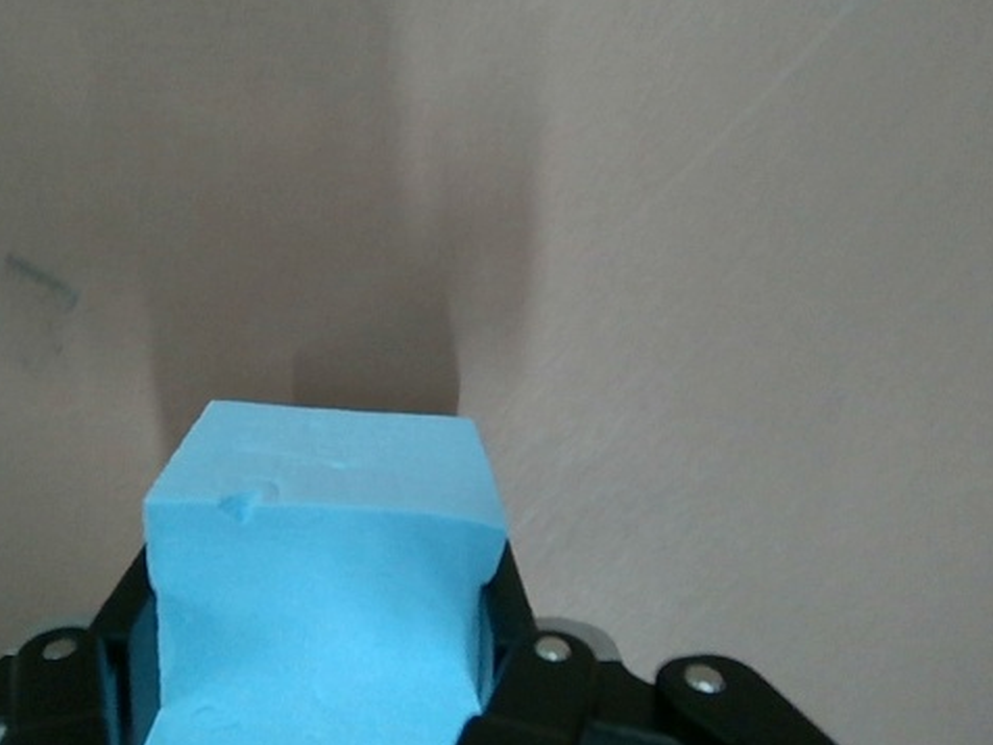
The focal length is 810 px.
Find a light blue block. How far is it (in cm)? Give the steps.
Pixel: (326, 541)
Edges: (160, 595), (481, 607)
Apparent span = √((481 − 160)² + (607 − 595)²) = 321 px
Real span ≈ 5.3 cm
Depth = focal length × real span / apparent span = 810 × 5.3 / 321 = 13.4 cm
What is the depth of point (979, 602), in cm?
20.1
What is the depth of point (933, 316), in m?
0.189
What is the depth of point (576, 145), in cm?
18.5
